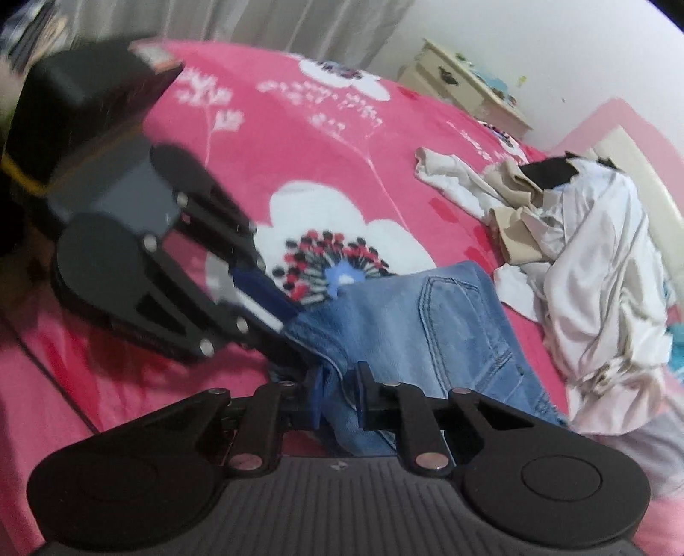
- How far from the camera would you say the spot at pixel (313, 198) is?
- 0.316 m
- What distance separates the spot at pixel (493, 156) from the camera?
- 0.667 m
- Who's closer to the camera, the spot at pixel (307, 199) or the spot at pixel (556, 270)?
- the spot at pixel (307, 199)
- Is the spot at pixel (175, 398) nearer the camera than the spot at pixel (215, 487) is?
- no
